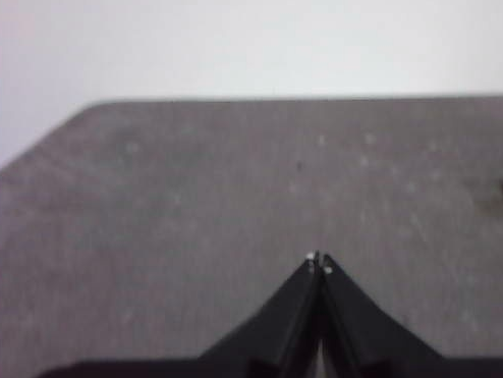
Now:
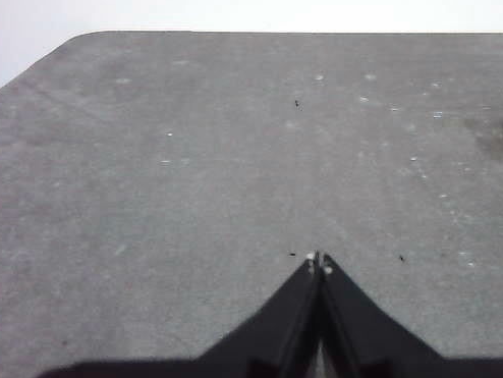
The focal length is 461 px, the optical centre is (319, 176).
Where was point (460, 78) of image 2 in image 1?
[457, 140]
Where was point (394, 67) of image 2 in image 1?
[393, 130]
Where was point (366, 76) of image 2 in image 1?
[366, 139]
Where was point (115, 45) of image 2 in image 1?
[127, 114]
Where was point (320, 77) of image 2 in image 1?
[322, 141]
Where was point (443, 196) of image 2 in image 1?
[444, 256]
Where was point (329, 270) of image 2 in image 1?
on the gripper
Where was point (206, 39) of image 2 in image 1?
[213, 106]
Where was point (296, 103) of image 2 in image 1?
[300, 166]
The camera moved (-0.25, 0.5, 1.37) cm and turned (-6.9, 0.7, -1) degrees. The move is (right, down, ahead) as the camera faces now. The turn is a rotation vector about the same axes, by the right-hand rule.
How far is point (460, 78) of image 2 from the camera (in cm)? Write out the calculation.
In image 1: (457, 140)
Lens distortion: small
Corrected for the turn = (457, 140) rotated by (6.9, -0.7, 1) degrees = (454, 86)
Shift in y = 86 - 78 = 8 px, too small to triangulate
Estimated depth: about 56.6 cm
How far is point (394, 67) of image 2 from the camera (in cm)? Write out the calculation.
In image 1: (393, 130)
Lens distortion: small
Corrected for the turn = (393, 130) rotated by (6.9, -0.7, 1) degrees = (390, 74)
Shift in y = 74 - 67 = 7 px, too small to triangulate
Estimated depth: about 59.5 cm
